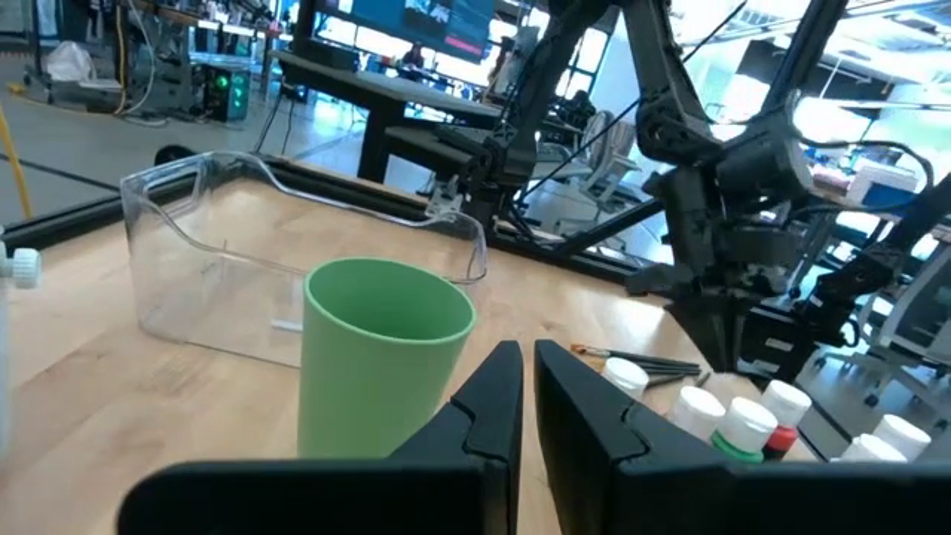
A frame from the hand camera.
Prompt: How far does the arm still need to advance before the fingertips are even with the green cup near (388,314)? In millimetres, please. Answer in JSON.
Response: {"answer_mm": 154}

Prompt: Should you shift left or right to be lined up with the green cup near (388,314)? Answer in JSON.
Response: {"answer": "left"}

